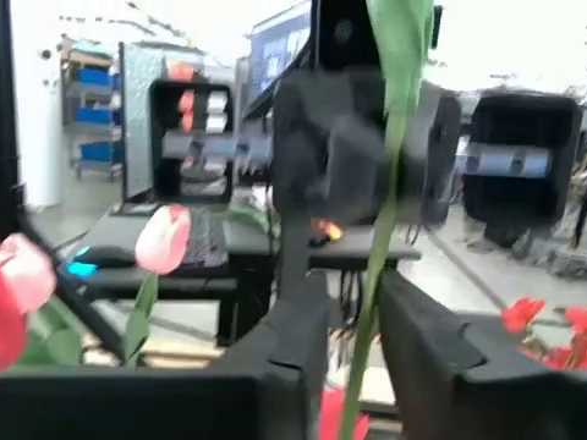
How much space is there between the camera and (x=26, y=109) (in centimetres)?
378.5

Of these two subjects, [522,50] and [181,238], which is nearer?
[181,238]

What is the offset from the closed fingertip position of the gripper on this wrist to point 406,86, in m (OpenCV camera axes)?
(0.015, -0.057, 0.001)

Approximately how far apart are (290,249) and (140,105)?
390.6 centimetres

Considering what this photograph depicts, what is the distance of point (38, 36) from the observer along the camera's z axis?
3.745 meters

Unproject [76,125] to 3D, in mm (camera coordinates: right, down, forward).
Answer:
(-2606, -1141, 4878)

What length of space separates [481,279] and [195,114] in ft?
12.602

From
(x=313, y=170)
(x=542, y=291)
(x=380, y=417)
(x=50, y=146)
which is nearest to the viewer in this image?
(x=313, y=170)

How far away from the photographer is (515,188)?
0.562 feet

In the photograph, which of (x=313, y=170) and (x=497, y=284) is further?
(x=497, y=284)

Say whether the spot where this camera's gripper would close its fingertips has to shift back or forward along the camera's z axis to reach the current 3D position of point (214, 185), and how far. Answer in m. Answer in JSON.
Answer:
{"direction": "forward", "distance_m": 0.073}

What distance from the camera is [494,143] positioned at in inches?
6.54

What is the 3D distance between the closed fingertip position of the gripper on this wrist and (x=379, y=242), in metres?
0.018

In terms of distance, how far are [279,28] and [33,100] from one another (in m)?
3.676

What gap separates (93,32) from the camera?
4.648 metres

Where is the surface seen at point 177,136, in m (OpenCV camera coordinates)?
(-0.048, -0.035, 0.168)

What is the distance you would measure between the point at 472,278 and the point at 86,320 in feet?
11.858

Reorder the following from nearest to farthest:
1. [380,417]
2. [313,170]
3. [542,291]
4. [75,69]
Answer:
[313,170] < [380,417] < [542,291] < [75,69]

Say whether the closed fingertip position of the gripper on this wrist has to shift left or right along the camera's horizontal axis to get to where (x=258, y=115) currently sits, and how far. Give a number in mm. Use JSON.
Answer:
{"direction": "left", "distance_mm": 32}

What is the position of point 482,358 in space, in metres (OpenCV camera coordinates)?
(0.030, 0.022, 0.059)

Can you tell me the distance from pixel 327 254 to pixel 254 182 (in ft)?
2.204

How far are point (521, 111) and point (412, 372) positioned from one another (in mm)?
132

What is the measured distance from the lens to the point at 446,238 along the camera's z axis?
4.712 m

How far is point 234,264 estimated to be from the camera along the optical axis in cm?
82.9

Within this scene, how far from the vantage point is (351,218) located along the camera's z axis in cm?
13.7

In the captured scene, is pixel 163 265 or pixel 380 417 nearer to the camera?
pixel 163 265

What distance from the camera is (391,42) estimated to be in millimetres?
107
